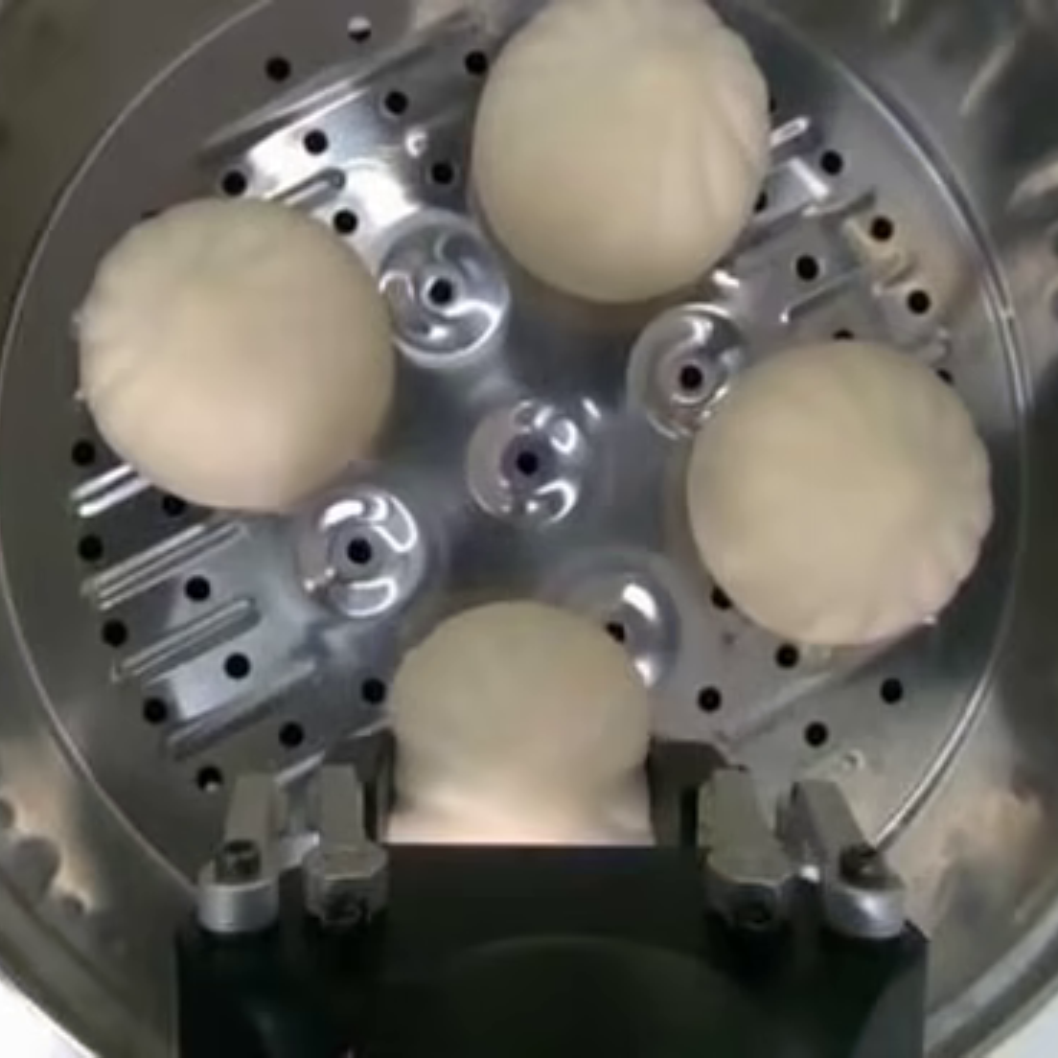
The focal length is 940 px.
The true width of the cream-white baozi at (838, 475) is 69 millimeters.
